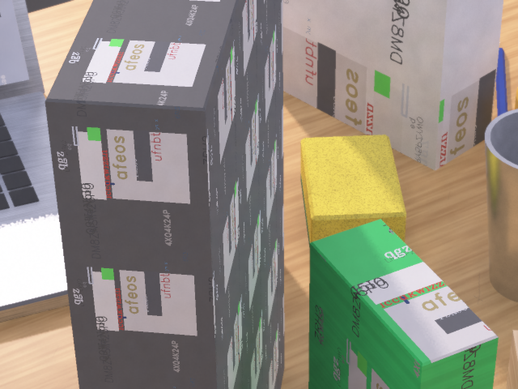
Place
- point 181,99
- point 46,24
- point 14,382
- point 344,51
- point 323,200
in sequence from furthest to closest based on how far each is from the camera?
point 46,24 → point 344,51 → point 323,200 → point 14,382 → point 181,99

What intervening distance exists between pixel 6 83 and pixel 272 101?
0.404m

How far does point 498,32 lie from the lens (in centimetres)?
92.9

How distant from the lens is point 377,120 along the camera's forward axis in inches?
38.06

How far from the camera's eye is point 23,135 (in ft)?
3.170

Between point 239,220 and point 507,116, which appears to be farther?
point 507,116

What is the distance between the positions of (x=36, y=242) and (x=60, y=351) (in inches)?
3.50

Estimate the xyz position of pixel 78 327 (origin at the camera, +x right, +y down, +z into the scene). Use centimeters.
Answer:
(-6.5, 4.8, 51.7)

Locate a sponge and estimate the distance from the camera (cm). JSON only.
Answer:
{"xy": [350, 185], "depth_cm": 87.8}

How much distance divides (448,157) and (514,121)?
5.17 inches

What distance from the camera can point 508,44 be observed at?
3.541 feet

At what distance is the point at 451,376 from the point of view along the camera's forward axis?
0.561 meters

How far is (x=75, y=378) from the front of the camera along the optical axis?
790mm

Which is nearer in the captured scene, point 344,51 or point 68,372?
point 68,372

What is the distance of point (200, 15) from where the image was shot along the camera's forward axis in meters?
0.505

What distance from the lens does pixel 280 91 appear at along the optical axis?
677mm

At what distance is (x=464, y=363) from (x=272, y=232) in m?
0.150

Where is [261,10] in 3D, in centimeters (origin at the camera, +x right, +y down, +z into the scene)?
(0.1, -7.5, 58.4)
